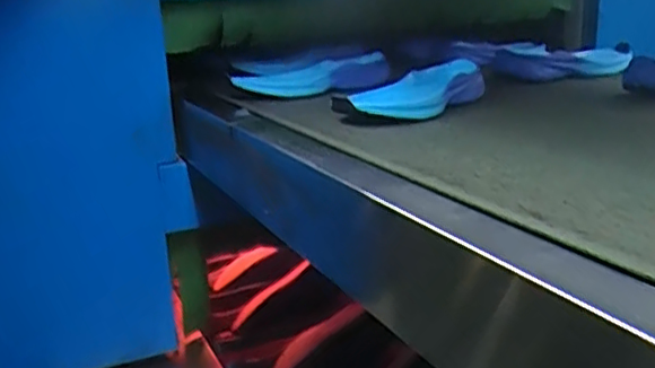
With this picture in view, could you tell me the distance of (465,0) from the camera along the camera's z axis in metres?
1.267

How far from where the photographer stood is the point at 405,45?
4.099 feet

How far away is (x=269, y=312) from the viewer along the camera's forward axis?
1.171 m

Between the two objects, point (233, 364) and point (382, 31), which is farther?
point (382, 31)

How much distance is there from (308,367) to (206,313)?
224mm

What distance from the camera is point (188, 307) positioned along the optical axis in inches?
44.82

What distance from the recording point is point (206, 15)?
3.271ft

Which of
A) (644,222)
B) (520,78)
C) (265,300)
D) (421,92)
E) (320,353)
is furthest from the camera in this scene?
(265,300)

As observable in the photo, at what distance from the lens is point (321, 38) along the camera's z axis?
3.706ft

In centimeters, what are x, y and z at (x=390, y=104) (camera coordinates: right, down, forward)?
(7.0, -8.9, 76.1)

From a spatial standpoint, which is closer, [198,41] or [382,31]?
[198,41]

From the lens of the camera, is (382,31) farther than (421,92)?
Yes

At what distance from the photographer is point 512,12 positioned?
127.8cm

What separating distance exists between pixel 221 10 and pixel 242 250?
505 mm

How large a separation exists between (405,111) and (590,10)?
71.7cm

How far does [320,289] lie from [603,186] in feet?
2.338

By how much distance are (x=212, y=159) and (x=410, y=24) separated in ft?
1.822

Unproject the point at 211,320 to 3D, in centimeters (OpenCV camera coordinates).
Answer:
(-20.0, 23.5, 118.1)

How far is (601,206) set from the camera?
1.505 ft

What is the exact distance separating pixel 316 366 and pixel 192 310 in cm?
23.8

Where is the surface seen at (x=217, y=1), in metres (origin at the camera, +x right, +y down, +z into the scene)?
(-0.163, -0.270, 1.012)

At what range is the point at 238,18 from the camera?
105.1cm

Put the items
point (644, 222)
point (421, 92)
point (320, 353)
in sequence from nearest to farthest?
1. point (644, 222)
2. point (421, 92)
3. point (320, 353)
